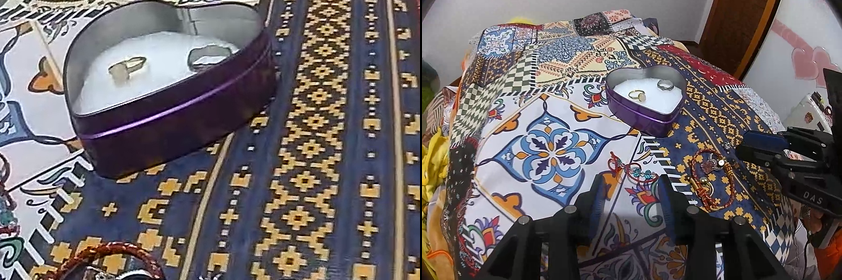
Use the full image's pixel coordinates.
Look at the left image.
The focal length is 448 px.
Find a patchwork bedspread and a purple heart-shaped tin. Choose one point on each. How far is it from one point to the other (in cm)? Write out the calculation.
Patchwork bedspread: at (374, 141), depth ≈ 17.5 cm
Purple heart-shaped tin: at (179, 126), depth ≈ 18.2 cm
Difference in the image plane ≈ 8.0 cm
Depth difference = 18.2 - 17.5 = 0.7 cm
Total distance = √(difference in the image plane² + depth difference²) = √(8.0² + 0.7²) = 8.0 cm
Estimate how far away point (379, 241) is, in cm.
14.4
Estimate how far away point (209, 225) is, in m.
0.164
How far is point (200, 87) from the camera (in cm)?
17.7
